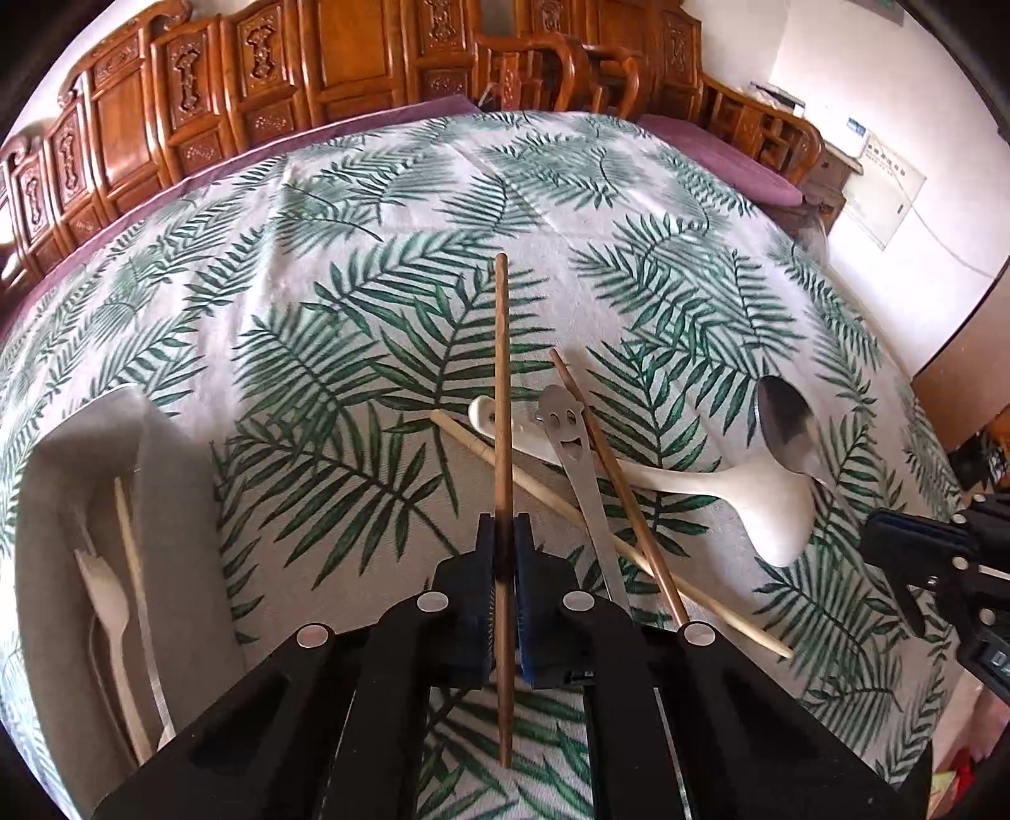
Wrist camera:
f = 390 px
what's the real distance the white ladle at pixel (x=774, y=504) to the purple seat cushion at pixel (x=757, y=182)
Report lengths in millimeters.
About 972 mm, straight-line.
